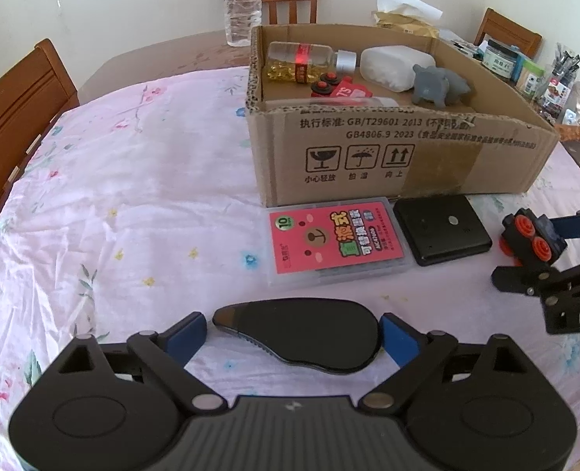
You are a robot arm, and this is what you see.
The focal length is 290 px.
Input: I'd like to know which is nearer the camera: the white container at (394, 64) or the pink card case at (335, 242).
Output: the pink card case
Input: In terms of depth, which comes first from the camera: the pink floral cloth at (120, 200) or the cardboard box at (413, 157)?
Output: the cardboard box
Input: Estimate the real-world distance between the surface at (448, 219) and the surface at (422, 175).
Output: roughly 3.7 cm
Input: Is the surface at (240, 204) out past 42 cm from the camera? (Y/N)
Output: N
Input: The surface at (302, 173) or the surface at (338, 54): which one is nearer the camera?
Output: the surface at (302, 173)
